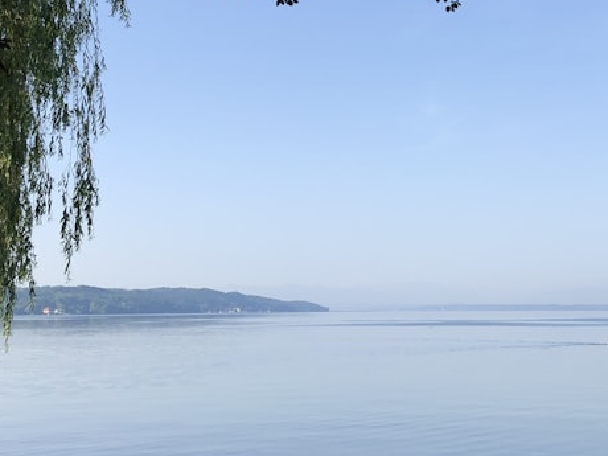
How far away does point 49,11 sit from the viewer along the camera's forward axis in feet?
37.6

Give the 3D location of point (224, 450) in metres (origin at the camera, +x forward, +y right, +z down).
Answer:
(26.26, -2.19, 6.12)

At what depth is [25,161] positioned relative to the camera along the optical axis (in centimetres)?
1137

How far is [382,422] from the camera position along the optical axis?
3183 cm

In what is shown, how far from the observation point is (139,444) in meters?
27.5

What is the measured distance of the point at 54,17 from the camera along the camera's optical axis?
11542 millimetres

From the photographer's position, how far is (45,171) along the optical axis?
11597 millimetres

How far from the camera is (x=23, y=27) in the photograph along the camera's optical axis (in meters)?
11.0

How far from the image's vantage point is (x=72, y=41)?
11816 millimetres

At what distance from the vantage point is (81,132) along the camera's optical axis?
11.9 m
